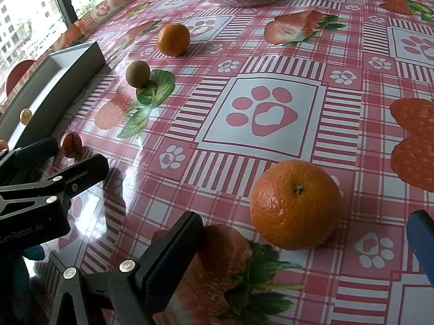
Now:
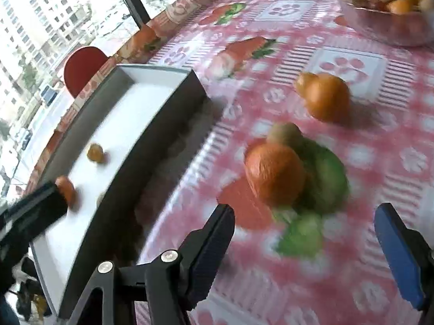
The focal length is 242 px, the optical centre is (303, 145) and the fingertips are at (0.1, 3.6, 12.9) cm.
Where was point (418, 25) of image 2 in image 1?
out of view
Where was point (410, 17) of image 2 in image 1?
out of view
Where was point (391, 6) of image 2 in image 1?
out of view
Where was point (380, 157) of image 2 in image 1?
[202, 68]
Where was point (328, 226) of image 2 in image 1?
[153, 113]
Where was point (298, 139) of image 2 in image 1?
[148, 67]
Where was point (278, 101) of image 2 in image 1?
[148, 54]
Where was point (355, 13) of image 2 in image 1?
out of view
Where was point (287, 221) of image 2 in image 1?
[130, 115]
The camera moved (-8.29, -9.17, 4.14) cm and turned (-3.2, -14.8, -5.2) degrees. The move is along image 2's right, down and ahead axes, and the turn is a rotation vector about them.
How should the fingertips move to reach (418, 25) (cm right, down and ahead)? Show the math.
Same point in image 1: out of view, so can't triangulate
Depth by eye: about 18.9 cm
Right of the camera: about 10.9 cm
Down from the camera: about -11.5 cm
From the fingertips = (right, down, depth) - fingertips = (10.9, -11.5, 18.9) - (0.1, 3.6, 12.9) = (10.8, -15.1, 6.0) cm
Between the fingers? no
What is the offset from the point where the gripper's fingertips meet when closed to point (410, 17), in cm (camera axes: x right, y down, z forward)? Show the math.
Same point in image 1: out of view, so can't triangulate
Depth by eye: about 18.1 cm
Right of the camera: about 9.7 cm
Down from the camera: about -11.7 cm
From the fingertips = (right, down, depth) - fingertips = (9.7, -11.7, 18.1) - (0.1, 3.6, 12.9) = (9.6, -15.3, 5.2) cm
Between the fingers? no
